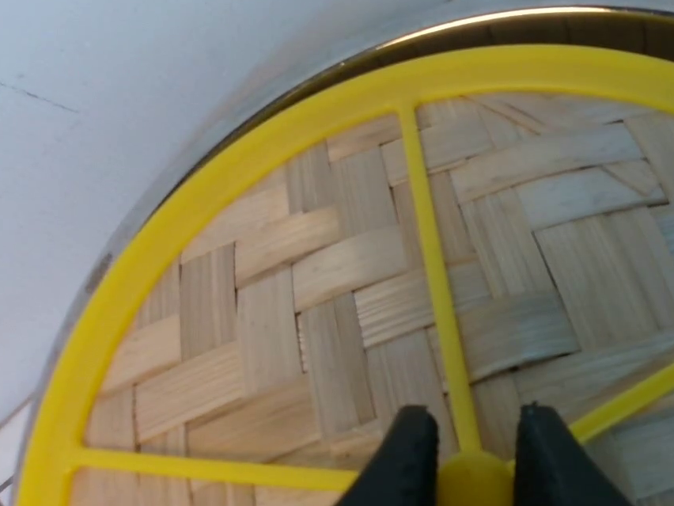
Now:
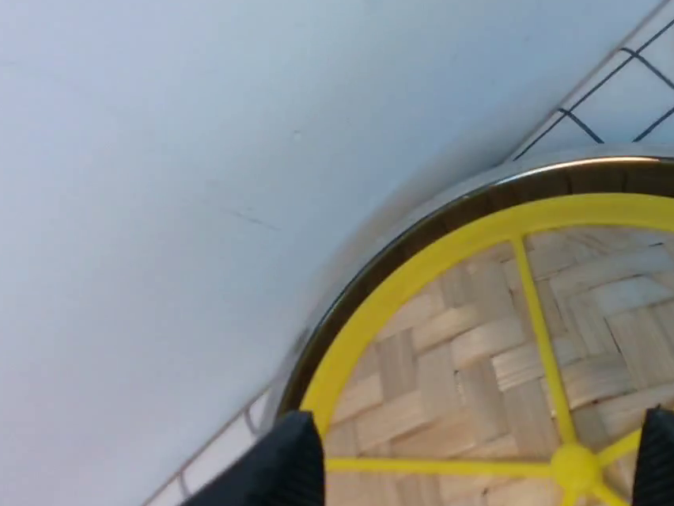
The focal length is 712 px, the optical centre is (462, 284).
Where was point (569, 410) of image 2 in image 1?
[471, 382]
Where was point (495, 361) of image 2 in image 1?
[359, 298]
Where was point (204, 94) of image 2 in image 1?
out of view
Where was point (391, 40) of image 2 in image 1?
out of view
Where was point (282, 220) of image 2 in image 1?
[87, 100]
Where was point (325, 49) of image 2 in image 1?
out of view
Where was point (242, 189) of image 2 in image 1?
[10, 48]
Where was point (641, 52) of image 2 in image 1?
out of view
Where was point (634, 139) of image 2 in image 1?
out of view
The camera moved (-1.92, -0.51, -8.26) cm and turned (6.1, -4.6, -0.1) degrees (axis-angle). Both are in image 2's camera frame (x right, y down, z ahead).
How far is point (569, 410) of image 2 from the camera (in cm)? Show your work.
In image 1: (471, 382)
Lens distortion: small
Without the rotation = (471, 382) rotated by (-6.1, 4.6, 0.1) degrees = (529, 461)
Parallax in y = 461 - 410 = 51 px
Pixels from centre = 461 - 284 = 177 px
Depth = (focal length * move down - pixels from centre * move ahead) / parallax = (712 * (-0.51) - 177 * (-8.26)) / 51 = (-363.12 - (-1462.02)) / 51 = 1098.9 / 51 = 21.5 cm
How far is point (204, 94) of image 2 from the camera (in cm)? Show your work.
In image 1: out of view, so can't triangulate
Depth by eye ≈ 25.9 cm
